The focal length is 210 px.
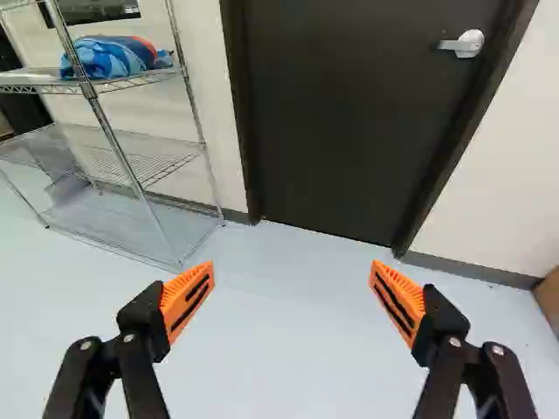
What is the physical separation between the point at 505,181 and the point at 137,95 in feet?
5.769

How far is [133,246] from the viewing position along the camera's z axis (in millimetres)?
1225

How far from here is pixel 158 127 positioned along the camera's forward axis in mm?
1168

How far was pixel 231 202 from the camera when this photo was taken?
55.63 inches

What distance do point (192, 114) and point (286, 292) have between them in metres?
1.027

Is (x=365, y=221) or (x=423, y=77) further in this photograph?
(x=365, y=221)

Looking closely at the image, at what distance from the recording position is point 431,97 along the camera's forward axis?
0.794 m

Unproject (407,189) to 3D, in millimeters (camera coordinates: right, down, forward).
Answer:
(609, -147, 1055)

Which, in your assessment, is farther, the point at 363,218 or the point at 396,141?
the point at 363,218

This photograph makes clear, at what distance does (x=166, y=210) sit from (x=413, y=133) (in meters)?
1.564

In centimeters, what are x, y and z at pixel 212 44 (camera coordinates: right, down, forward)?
(-31.3, -73.3, 86.7)

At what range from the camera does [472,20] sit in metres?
0.631

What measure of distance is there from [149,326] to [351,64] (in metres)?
1.012

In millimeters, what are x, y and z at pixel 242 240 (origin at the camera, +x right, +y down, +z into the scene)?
(-281, 136, 1317)

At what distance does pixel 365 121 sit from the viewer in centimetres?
91.9

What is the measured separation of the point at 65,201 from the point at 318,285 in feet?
6.488

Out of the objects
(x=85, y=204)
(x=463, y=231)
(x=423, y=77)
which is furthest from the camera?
(x=85, y=204)

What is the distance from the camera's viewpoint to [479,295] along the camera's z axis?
3.590 feet

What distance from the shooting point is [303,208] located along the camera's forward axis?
1332mm

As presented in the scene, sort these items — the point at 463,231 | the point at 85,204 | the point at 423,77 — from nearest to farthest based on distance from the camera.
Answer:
1. the point at 423,77
2. the point at 463,231
3. the point at 85,204

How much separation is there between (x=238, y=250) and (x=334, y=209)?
62.3 cm

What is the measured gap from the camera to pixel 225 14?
0.754 m
